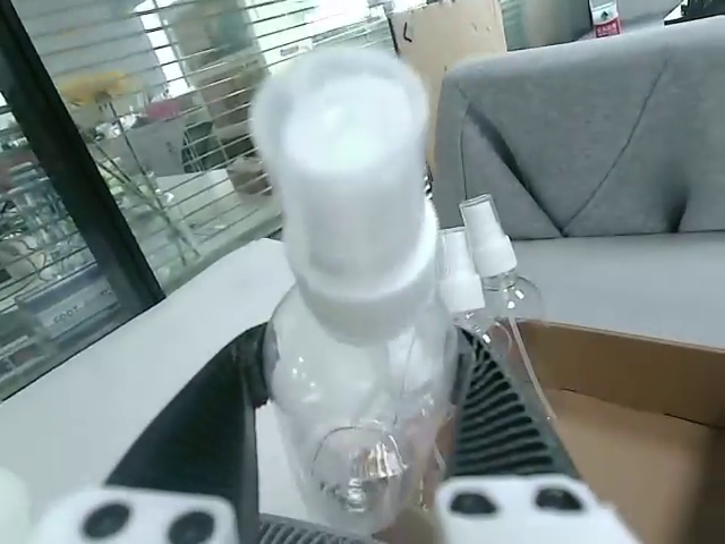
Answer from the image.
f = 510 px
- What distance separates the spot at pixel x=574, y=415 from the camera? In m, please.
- 0.320 meters
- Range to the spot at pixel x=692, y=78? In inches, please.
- 14.6 inches
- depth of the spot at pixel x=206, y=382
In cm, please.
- 10.9 centimeters
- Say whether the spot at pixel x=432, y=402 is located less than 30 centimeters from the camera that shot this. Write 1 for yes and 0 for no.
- 1
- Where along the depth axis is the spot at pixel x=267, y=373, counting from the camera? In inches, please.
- 4.7 inches
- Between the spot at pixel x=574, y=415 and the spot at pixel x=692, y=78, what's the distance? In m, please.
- 0.258 meters
